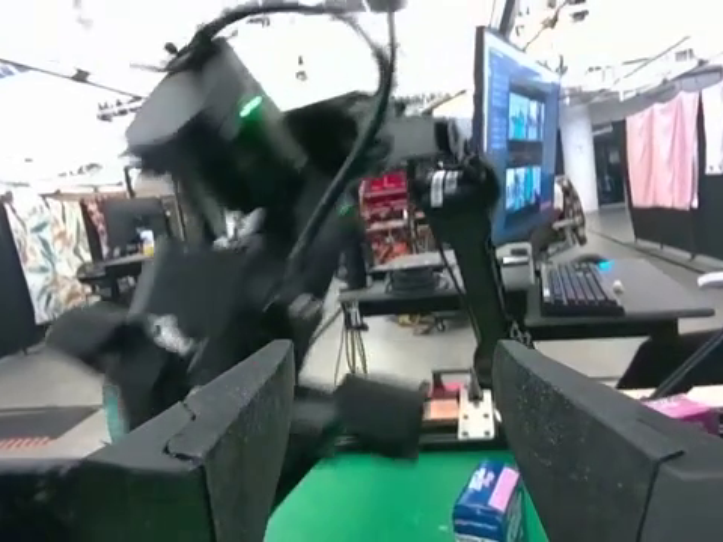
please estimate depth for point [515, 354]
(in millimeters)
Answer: 96 millimeters
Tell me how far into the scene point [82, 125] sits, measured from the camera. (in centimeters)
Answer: 476.3 centimeters
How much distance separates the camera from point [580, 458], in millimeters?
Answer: 74 millimeters
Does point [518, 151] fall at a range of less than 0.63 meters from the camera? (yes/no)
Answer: no
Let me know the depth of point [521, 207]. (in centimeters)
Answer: 118.5 centimeters
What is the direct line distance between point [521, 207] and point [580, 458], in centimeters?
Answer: 118.0 centimeters
